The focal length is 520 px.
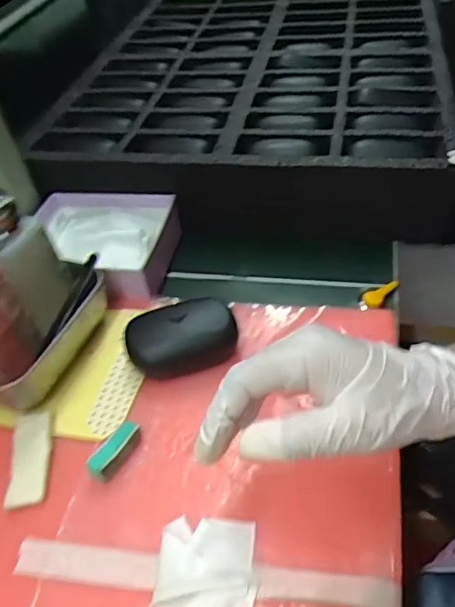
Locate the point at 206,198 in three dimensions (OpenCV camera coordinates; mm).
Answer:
(-20, -101, 509)

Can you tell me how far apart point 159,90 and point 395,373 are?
1.542 ft

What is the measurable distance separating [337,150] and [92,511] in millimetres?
358

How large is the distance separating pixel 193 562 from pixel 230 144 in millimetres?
360

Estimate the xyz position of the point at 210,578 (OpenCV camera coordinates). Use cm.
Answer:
(-1.0, 15.3, 28.0)

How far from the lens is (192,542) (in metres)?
0.295

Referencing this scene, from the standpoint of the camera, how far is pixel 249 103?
0.548 metres

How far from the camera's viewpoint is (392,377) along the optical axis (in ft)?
0.820

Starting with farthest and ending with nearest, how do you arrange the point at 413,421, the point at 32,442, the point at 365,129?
the point at 365,129 → the point at 32,442 → the point at 413,421

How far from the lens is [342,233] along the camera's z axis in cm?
54.7

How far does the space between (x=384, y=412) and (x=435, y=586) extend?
0.246 meters

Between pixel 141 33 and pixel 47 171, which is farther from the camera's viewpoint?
pixel 141 33

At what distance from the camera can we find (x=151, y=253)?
486 mm

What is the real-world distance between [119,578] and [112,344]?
7.14 inches

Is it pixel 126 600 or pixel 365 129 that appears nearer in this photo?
pixel 126 600

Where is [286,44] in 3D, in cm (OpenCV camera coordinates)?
(7.3, -31.4, 64.6)

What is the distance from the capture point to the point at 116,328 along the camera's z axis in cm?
43.1

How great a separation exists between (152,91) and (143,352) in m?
0.355

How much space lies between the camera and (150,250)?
1.596 ft

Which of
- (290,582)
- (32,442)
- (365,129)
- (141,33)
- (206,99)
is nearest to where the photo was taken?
(290,582)

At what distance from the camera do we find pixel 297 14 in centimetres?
71.3

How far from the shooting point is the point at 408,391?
24.8 cm

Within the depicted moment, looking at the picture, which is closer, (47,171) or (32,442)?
(32,442)
